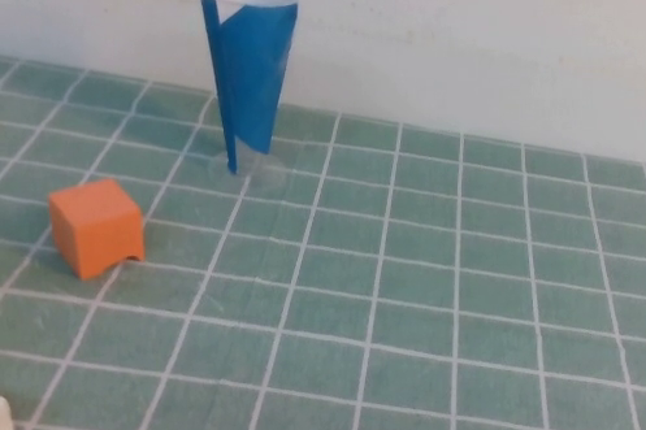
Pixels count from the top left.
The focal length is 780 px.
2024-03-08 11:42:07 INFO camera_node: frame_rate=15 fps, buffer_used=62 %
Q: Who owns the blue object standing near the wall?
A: Can't tell from the photo.
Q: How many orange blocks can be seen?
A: There is one orange block.
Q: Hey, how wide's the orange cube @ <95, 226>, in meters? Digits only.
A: 0.049
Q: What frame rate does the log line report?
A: The log line reports a frame rate of 15 fps.
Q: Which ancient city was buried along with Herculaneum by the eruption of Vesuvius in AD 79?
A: Pompeii
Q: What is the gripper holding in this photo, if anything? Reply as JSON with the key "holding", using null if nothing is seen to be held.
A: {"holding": null}
